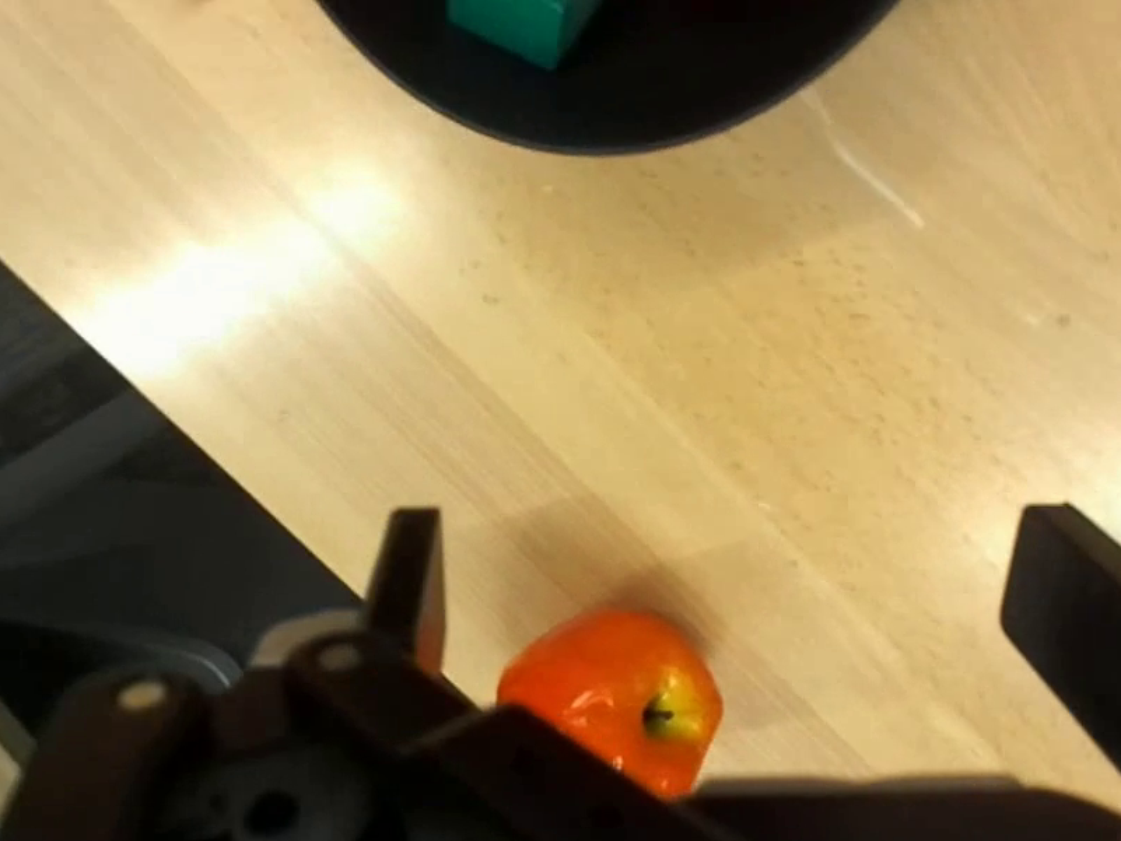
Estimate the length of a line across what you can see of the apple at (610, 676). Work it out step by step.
Actual size ≈ 7.0 cm
Edge pixels: (542, 637), (715, 737)
Size in pixels = √((715 - 542)² + (737 - 637)²) = 200 px
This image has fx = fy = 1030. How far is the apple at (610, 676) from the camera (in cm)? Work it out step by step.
Distance = focal length × actual size / size in pixels = 1030 × 7.0 / 200 = 36.0 cm
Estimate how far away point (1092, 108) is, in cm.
26.3
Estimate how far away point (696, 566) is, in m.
0.376
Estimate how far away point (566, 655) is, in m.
0.350
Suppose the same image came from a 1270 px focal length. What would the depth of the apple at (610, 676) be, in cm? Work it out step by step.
Distance = focal length × actual size / size in pixels = 1270 × 7.0 / 200 = 44.5 cm
